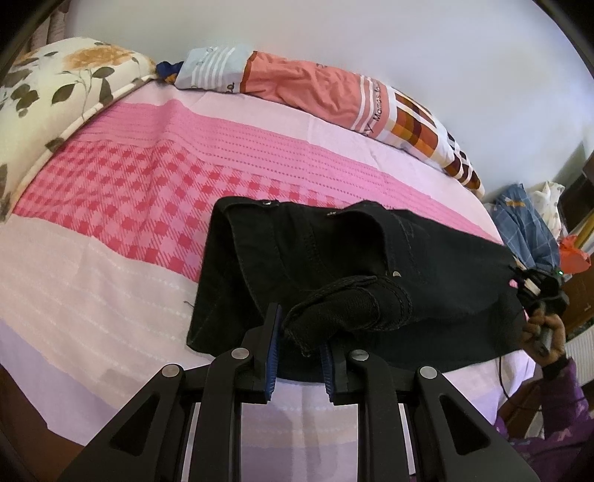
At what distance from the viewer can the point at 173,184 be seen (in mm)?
211

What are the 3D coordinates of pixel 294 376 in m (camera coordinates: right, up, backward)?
(-0.002, -0.096, -0.159)

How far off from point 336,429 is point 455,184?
77.4 cm

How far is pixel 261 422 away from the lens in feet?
0.454

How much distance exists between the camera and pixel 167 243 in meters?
0.181

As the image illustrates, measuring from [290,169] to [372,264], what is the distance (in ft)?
0.697

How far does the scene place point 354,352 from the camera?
0.078 m

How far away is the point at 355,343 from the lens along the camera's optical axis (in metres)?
0.086

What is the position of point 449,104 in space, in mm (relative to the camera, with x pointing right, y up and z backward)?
(510, 498, -526)

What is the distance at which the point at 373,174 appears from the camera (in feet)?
1.324

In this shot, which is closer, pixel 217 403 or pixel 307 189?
pixel 217 403

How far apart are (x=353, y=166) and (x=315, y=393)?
364mm

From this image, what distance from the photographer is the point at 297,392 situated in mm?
162

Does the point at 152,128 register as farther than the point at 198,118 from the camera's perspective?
No

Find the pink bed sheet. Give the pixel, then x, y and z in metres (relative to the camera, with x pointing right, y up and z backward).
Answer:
[149,193], at (-0.160, 0.063, -0.205)

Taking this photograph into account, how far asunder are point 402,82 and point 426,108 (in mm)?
113

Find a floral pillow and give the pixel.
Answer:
(56,96)

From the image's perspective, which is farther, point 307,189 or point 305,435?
point 307,189

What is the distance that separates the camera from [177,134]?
0.832 feet
